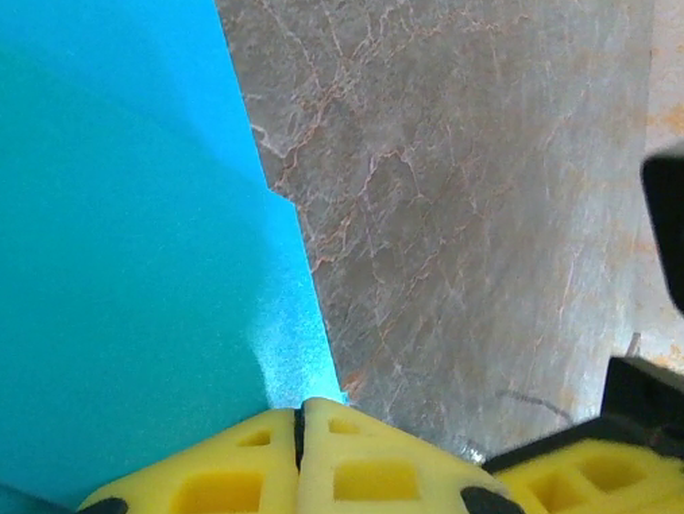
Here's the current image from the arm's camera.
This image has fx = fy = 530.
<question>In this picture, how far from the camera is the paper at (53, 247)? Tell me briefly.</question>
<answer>Depth: 2.3 inches.</answer>
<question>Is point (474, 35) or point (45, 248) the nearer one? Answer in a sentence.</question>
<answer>I'd say point (45, 248).</answer>
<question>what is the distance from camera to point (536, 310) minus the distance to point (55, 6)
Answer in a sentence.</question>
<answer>Point (536, 310) is 7.6 inches farther back.</answer>
